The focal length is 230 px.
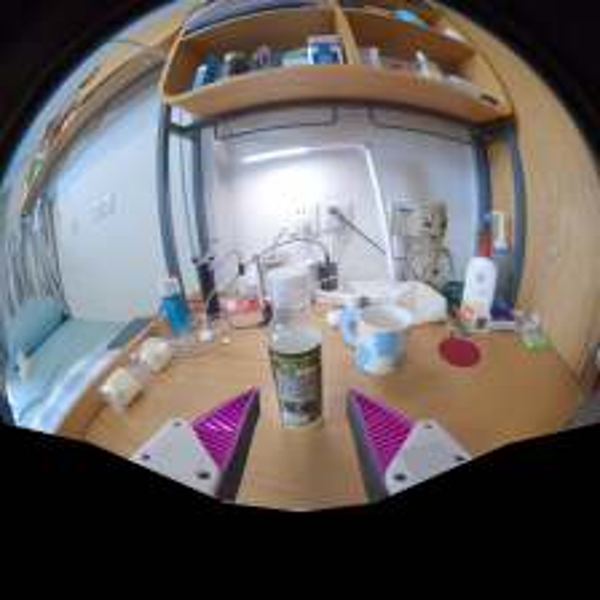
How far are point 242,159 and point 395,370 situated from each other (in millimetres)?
819

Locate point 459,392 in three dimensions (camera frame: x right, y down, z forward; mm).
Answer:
(260, 154, 296)

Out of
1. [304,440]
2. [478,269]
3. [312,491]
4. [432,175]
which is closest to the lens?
[312,491]

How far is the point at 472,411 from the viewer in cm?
25.1

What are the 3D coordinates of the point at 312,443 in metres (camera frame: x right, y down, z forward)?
(0.014, 0.187, 0.261)

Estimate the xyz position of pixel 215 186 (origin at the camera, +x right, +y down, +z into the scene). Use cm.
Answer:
(-32.8, -43.0, 77.7)

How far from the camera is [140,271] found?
2.966 feet

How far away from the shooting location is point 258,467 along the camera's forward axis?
0.23 m

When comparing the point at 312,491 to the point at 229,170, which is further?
the point at 229,170

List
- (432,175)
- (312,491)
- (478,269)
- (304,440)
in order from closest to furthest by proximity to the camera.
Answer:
(312,491) < (304,440) < (478,269) < (432,175)

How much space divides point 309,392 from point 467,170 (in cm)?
93.8

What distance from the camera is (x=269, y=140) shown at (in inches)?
27.37

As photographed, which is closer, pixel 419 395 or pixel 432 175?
pixel 419 395

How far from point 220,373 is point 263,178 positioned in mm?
675

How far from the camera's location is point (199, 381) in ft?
1.24

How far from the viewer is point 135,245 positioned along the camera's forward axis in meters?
0.86

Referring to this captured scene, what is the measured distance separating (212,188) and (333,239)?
500 mm

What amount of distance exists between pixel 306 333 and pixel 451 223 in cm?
80.3

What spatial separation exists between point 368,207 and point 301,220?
0.24 m

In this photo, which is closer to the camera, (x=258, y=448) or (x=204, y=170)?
(x=258, y=448)

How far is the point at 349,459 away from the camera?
0.757 ft

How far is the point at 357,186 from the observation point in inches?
28.85

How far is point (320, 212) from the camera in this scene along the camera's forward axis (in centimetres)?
77.7
